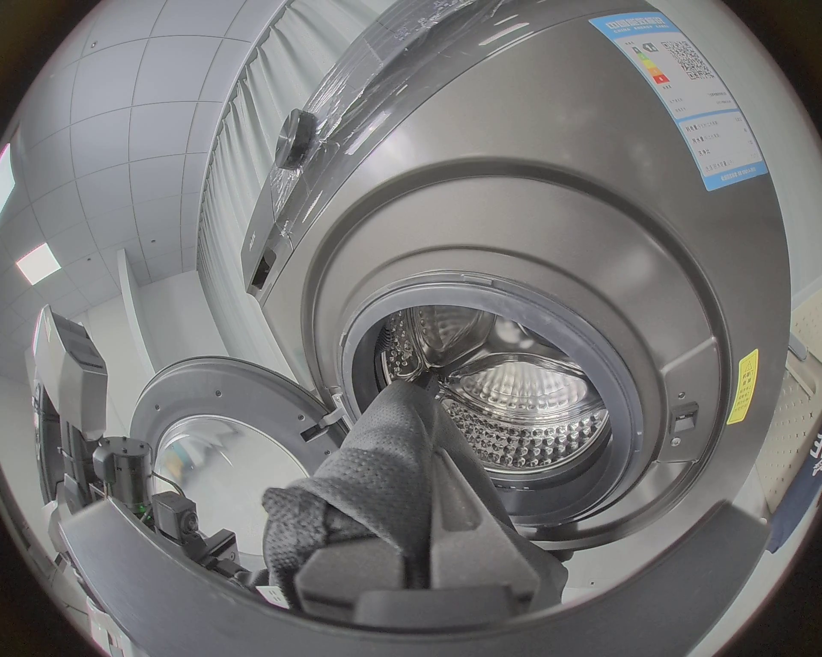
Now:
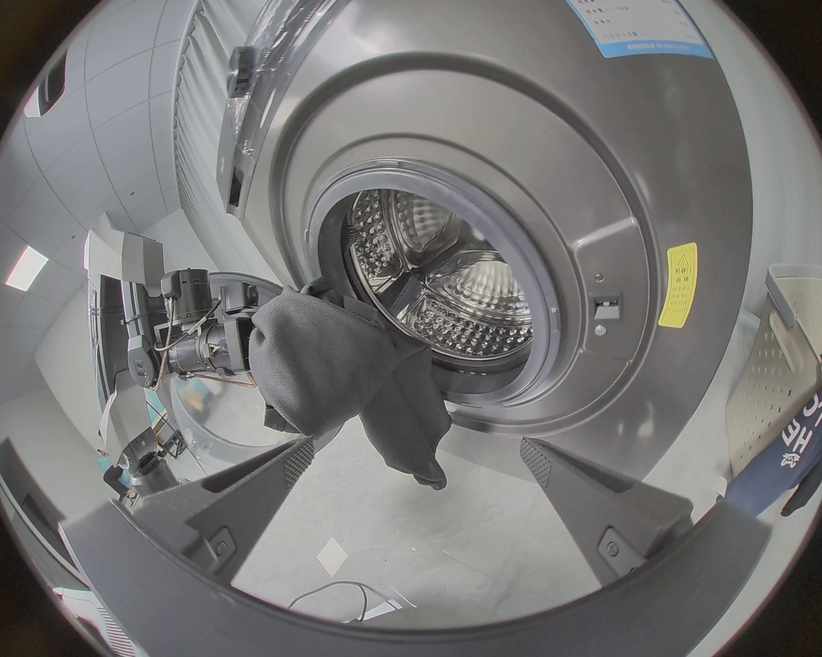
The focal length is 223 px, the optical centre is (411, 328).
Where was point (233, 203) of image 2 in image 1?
[256, 284]
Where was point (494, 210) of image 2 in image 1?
[593, 339]
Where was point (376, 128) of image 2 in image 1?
[460, 236]
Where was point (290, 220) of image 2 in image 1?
[322, 318]
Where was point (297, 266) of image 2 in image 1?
[320, 366]
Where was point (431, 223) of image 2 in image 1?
[452, 321]
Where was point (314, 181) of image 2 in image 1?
[362, 282]
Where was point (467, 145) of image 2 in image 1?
[570, 269]
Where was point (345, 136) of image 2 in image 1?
[416, 240]
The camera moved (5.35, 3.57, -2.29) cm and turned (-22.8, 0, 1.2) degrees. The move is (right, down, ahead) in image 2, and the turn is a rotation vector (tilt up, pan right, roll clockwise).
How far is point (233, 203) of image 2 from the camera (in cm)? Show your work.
In image 1: (256, 284)
Lens distortion: too large to triangulate
Depth by eye ≈ 29.6 cm
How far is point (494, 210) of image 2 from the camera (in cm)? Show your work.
In image 1: (593, 339)
Lens distortion: too large to triangulate
Depth by eye ≈ 12.3 cm
